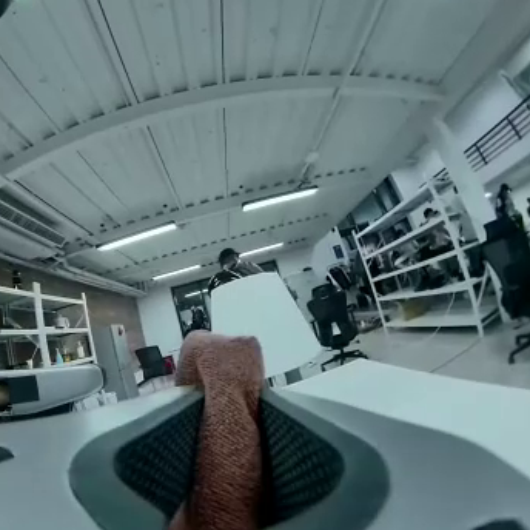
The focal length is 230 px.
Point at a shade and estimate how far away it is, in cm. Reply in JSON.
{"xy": [254, 305], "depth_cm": 39.2}
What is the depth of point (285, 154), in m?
2.845
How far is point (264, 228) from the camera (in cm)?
512.0
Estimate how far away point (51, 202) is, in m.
2.404
